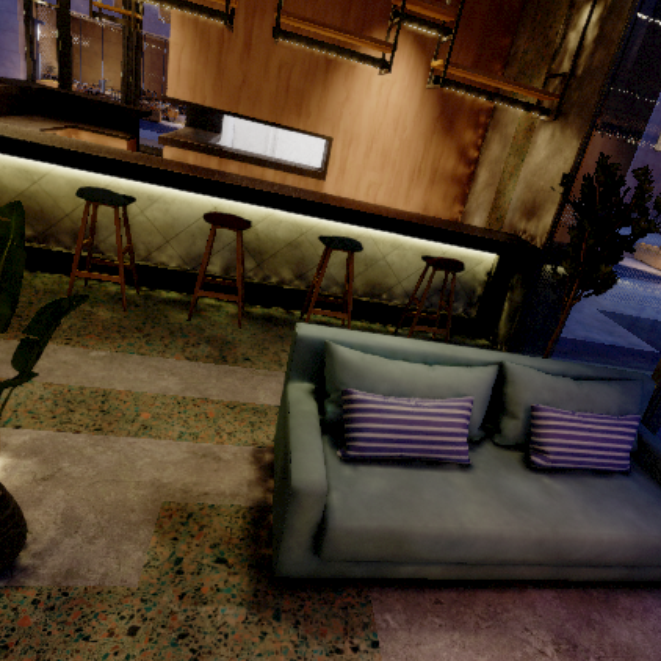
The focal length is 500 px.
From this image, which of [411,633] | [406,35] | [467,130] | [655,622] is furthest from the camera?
[467,130]

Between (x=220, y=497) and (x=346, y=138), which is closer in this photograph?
(x=220, y=497)

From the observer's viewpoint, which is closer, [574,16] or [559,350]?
[574,16]

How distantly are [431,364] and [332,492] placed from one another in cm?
100

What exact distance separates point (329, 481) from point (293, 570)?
1.30ft

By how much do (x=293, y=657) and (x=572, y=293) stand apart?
9.62 feet

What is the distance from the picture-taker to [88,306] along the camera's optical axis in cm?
451

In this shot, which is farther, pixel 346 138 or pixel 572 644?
pixel 346 138

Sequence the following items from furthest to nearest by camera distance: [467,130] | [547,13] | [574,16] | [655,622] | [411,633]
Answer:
[467,130] > [547,13] > [574,16] > [655,622] > [411,633]

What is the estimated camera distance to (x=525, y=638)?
7.12ft

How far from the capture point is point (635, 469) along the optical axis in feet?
9.15

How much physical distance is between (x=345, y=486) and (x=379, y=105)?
219 inches

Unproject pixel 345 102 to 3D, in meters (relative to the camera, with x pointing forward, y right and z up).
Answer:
(6.43, 0.23, 2.86)

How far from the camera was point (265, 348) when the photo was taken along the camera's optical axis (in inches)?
173

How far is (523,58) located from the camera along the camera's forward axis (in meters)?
5.87

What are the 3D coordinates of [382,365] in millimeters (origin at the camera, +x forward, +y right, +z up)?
(2587, 285, -188)

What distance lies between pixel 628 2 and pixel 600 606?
4671 mm

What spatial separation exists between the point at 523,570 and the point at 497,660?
1.37ft

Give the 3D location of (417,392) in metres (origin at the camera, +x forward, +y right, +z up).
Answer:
(2.56, 0.46, -0.33)

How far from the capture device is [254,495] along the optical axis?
2748 millimetres

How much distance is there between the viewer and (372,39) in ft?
14.5

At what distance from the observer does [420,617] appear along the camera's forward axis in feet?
7.20

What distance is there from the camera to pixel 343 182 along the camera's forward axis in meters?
6.82
